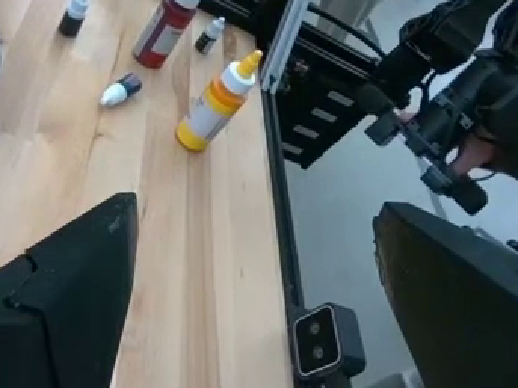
### how wide the yellow bottle @ (221, 98) is?
roughly 1.3 inches

### Depth estimate for the yellow bottle @ (221, 98), please.
roughly 16.7 inches

